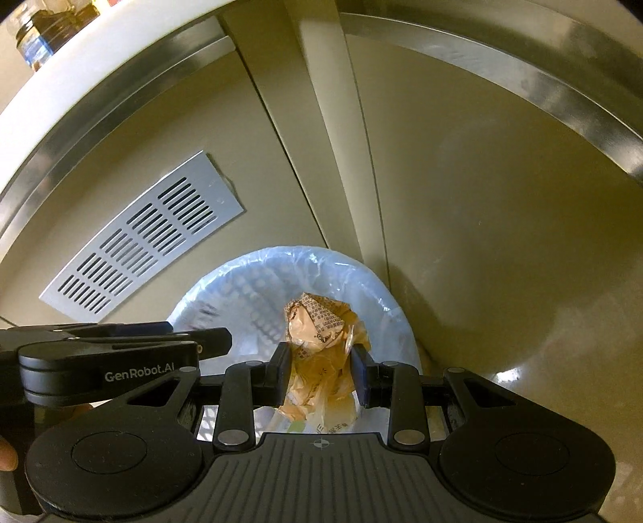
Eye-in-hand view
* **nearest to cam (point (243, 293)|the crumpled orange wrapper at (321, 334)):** The crumpled orange wrapper at (321, 334)
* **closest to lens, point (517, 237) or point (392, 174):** Point (517, 237)
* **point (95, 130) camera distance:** 0.15 metres
